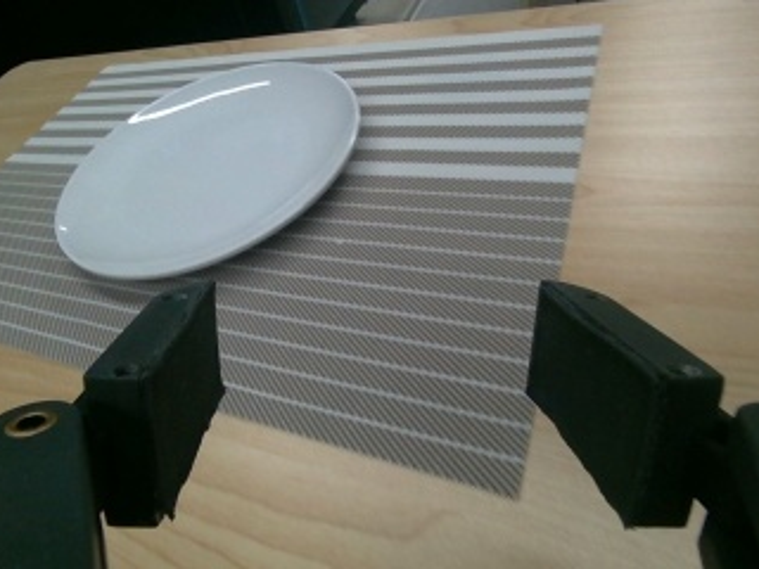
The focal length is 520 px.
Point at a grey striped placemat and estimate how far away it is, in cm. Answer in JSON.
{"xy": [378, 302], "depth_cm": 23.2}
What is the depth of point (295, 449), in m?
0.200
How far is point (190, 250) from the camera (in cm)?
28.0
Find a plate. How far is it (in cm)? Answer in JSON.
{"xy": [224, 160], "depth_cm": 34.3}
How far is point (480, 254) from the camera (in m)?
0.233
